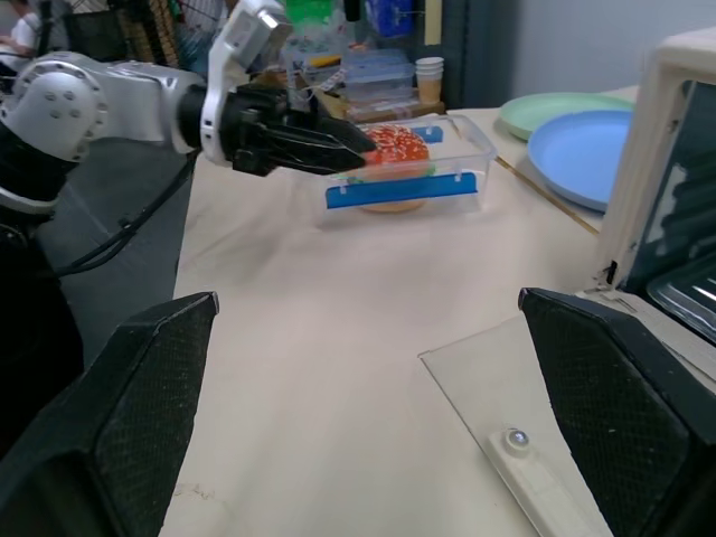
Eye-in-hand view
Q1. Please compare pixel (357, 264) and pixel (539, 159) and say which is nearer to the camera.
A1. pixel (357, 264)

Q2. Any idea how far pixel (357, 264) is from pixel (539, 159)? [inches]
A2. 9.8

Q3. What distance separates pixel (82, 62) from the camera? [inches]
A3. 12.5

